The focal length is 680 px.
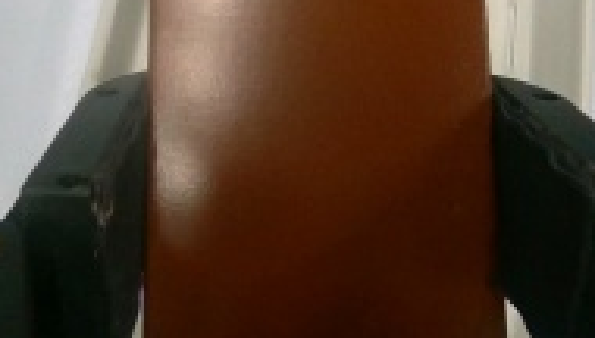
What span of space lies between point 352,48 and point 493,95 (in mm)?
20

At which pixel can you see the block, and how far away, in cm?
(314, 98), 8.4 cm

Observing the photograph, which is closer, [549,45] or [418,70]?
[418,70]

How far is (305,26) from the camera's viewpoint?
0.085 metres

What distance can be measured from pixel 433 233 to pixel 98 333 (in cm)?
4.1

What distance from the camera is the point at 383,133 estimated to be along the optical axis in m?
0.085

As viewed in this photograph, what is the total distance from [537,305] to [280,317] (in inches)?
1.15

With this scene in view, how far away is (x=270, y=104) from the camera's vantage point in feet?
0.274

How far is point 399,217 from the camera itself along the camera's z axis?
85 mm

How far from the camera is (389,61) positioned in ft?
0.282

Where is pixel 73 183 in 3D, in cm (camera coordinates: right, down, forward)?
(-2.2, 0.1, 6.7)

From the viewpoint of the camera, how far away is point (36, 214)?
0.065m

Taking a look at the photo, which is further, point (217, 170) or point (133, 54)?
point (133, 54)

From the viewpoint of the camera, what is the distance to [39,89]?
0.250 metres

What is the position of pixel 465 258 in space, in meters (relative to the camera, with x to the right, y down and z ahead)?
(0.020, 0.011, 0.086)

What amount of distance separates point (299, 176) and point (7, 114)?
19.6cm

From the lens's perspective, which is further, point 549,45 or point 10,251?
point 549,45

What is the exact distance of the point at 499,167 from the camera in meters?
0.087
